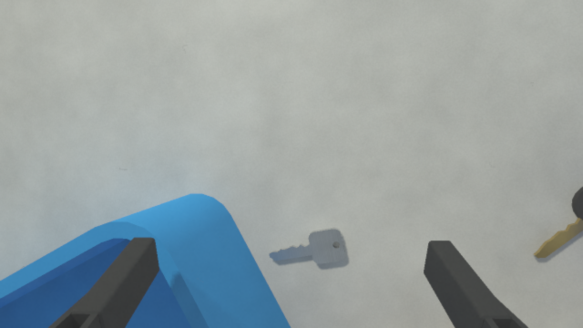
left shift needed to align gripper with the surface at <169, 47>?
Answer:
Yes
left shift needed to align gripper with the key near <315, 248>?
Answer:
No
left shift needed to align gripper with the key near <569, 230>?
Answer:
No
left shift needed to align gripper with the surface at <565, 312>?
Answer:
No
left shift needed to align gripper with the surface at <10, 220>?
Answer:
Yes
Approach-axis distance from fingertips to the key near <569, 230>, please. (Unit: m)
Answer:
0.047 m
